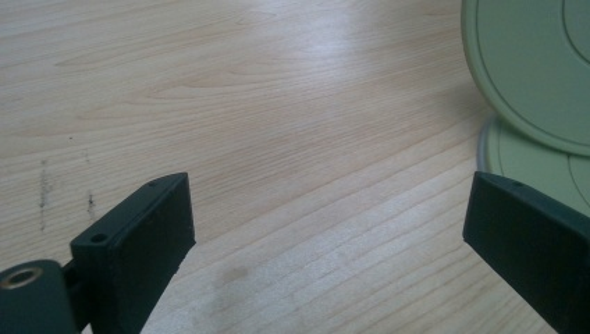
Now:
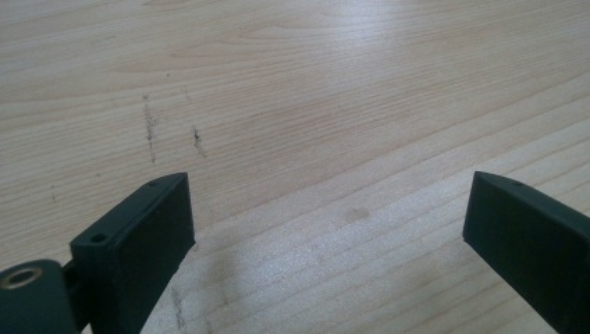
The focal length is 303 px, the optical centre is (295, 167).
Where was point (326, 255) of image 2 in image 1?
[201, 318]
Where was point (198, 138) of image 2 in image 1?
[92, 203]
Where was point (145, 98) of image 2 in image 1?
[43, 163]
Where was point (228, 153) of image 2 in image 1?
hidden
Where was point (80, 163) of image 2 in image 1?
out of view
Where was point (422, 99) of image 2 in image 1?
[311, 155]
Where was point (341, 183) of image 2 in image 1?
[225, 242]
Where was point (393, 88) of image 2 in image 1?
[286, 144]
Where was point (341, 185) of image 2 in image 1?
[225, 245]
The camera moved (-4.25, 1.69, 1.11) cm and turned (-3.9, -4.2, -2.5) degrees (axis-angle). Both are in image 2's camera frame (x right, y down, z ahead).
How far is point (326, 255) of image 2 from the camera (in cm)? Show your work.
In image 1: (201, 318)
Lens distortion: small
Without the rotation = (201, 318) rotated by (3.9, 4.2, 2.5) degrees = (222, 287)
Disparity in x = 222 − 326 = -104 px
Pixels from centre = 222 − 295 = -73 px
Depth = (focal length × move right − pixels from centre × move ahead) / disparity = (303 × (-4.25) − (-73) × 1.11) / (-104) = (-1287.75 − (-81.03)) / (-104) = -1206.72 / (-104) = 11.6 cm
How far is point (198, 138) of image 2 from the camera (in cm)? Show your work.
In image 1: (92, 203)
Lens distortion: small
Without the rotation = (92, 203) rotated by (3.9, 4.2, 2.5) degrees = (123, 173)
Disparity in x = 123 − 198 = -75 px
Pixels from centre = 123 − 295 = -172 px
Depth = (focal length × move right − pixels from centre × move ahead) / disparity = (303 × (-4.25) − (-172) × 1.11) / (-75) = (-1287.75 − (-190.92)) / (-75) = -1096.83 / (-75) = 14.6 cm
